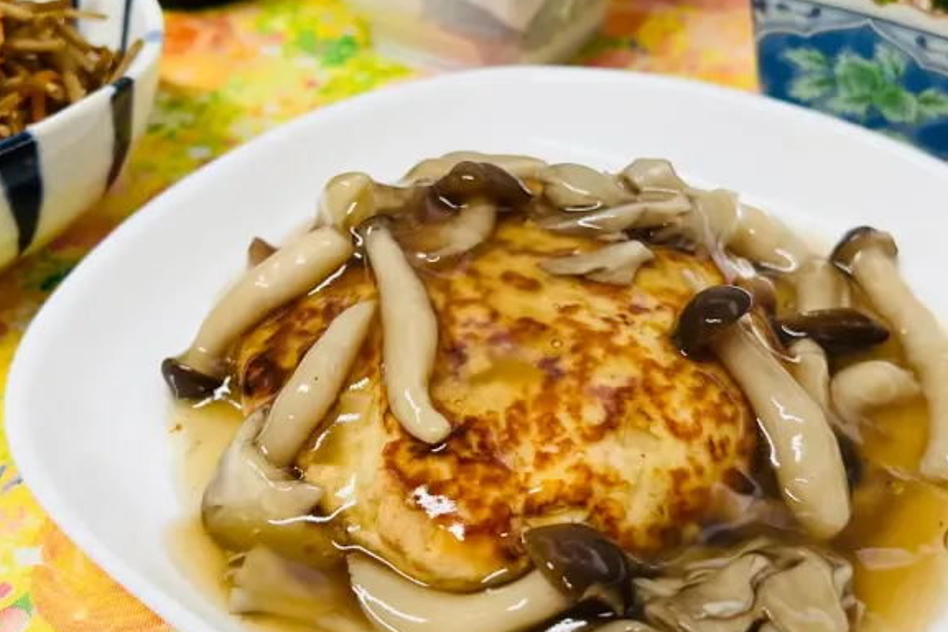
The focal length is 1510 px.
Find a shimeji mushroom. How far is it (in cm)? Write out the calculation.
Location: (496, 606)
Endpoints: (371, 619), (627, 566)
Size in the image = √((627 − 371)² + (619 − 566)²) = 261 px
Actual size ≈ 4.7 cm
Distance = focal length × actual size ÷ size in the image = 1510 × 4.7 ÷ 261 = 27.2 cm
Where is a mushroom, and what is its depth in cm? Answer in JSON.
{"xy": [929, 359], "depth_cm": 32.4}
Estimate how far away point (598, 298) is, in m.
0.32
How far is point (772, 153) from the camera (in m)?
0.38
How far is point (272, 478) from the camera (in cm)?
30.0
